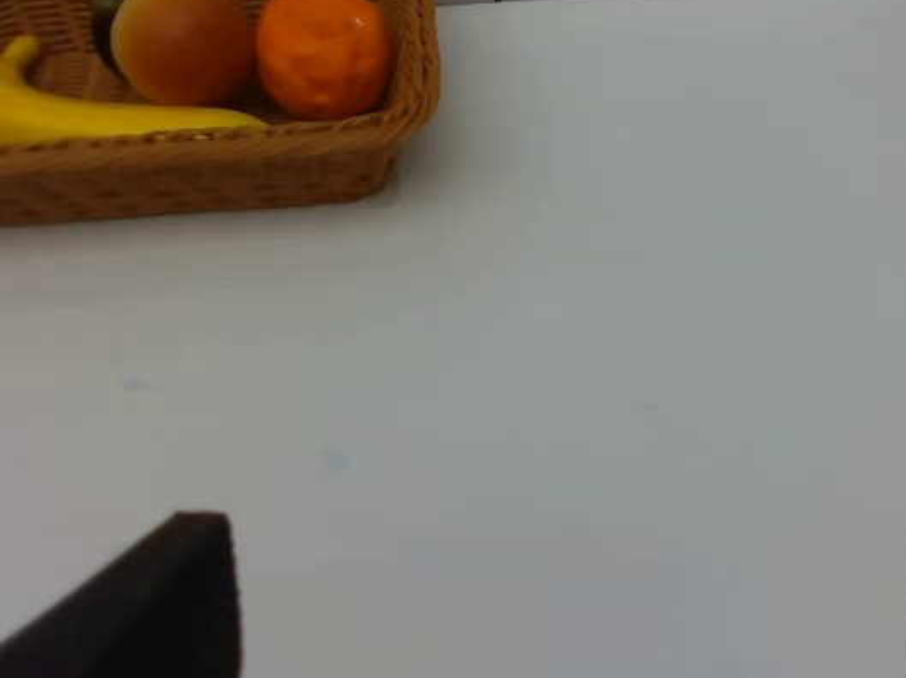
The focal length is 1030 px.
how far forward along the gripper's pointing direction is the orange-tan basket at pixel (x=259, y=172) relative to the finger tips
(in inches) About 14.3 inches along the axis.
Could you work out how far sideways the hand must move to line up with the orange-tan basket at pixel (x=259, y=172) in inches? Approximately 5.3 inches to the left.
